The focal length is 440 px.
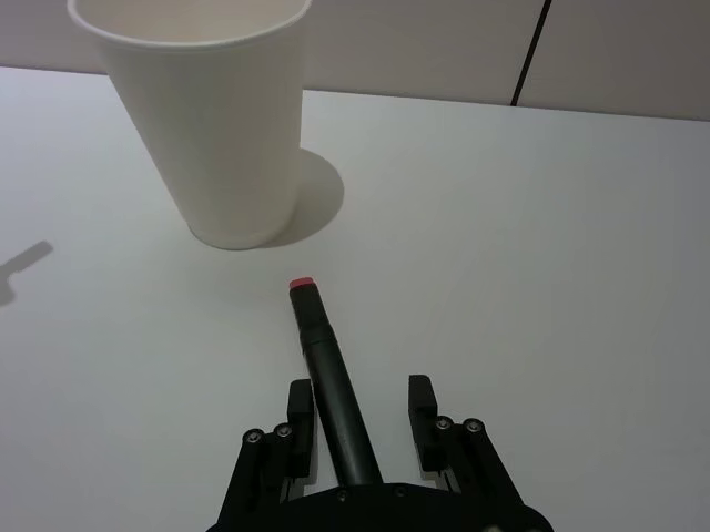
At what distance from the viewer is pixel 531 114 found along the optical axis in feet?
1.007

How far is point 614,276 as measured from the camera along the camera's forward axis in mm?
231

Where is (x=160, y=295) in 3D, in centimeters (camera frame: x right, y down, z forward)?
(-9.6, 1.4, 21.8)

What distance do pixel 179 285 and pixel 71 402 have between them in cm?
6.9

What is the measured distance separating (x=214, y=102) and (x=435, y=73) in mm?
218

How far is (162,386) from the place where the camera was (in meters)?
0.190

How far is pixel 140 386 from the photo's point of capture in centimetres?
19.0

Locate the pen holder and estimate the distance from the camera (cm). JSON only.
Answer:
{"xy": [216, 133], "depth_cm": 17.3}

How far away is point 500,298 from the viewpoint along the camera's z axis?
0.220 m

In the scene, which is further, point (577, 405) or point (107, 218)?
point (107, 218)

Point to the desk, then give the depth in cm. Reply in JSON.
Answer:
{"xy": [533, 245], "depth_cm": 24.1}

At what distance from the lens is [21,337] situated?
203 mm

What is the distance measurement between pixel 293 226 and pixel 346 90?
15.4cm

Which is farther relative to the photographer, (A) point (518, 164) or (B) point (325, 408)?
(A) point (518, 164)

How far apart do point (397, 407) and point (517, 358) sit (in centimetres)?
6.1

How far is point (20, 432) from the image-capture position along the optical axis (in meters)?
0.177

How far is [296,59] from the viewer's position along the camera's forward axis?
0.568 ft

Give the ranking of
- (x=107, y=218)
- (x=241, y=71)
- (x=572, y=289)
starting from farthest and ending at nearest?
1. (x=107, y=218)
2. (x=572, y=289)
3. (x=241, y=71)

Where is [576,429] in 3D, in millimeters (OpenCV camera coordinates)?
(94, 68, 181)
